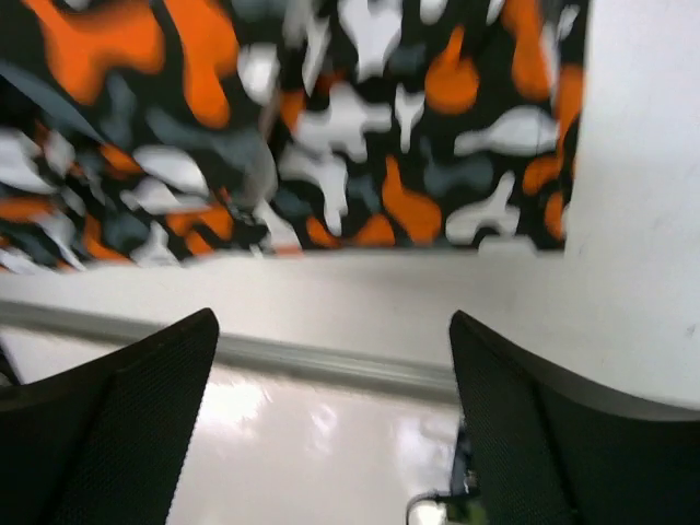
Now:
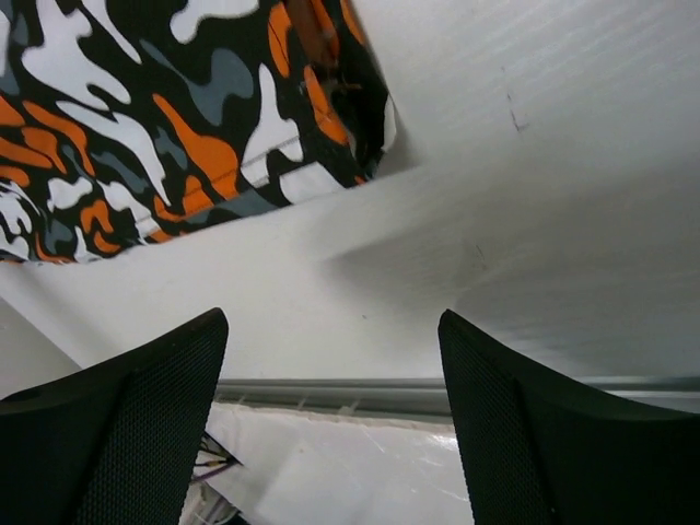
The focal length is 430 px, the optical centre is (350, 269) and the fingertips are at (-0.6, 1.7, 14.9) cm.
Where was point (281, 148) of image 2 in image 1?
[495, 227]
